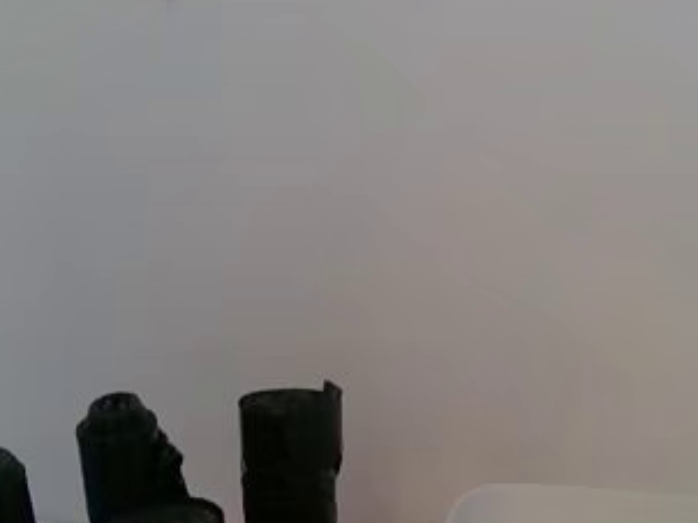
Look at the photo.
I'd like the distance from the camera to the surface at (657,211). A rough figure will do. 46 centimeters.
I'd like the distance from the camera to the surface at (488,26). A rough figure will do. 48 centimeters.
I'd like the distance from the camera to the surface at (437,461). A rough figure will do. 54 centimeters.
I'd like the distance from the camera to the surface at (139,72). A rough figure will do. 56 centimeters.
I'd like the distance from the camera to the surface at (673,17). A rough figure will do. 44 centimeters.
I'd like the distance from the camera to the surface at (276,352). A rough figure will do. 56 centimeters.
